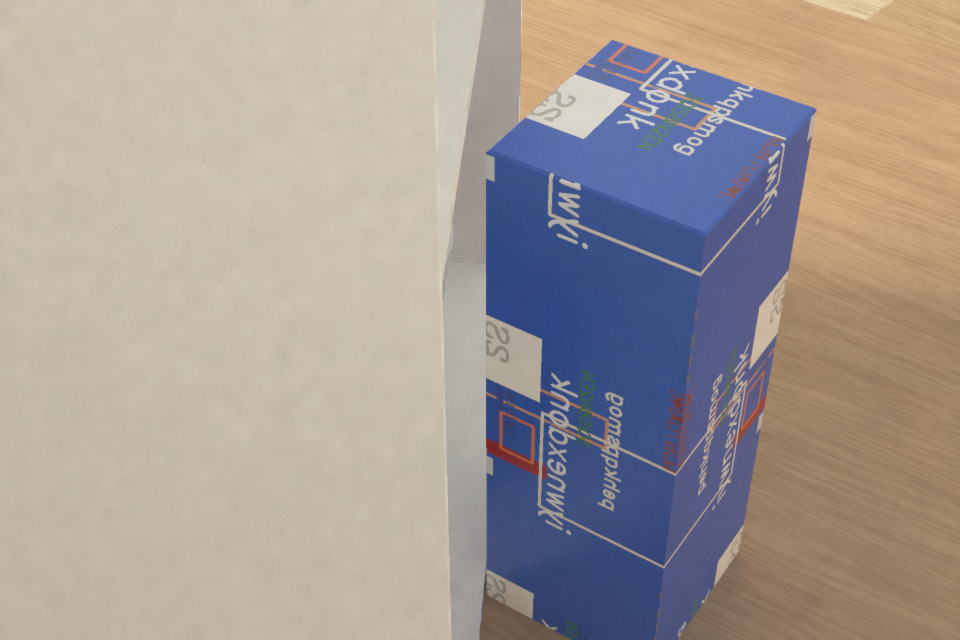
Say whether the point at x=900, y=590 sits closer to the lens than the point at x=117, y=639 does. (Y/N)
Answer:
N
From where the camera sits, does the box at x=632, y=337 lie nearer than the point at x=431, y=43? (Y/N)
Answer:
N
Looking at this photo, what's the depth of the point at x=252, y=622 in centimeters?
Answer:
40.1
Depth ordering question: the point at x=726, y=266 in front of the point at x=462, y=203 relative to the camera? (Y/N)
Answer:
Y
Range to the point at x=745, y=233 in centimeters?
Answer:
44.1
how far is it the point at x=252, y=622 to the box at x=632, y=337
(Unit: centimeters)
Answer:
13.9
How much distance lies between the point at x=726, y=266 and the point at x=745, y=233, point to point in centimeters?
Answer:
1.2
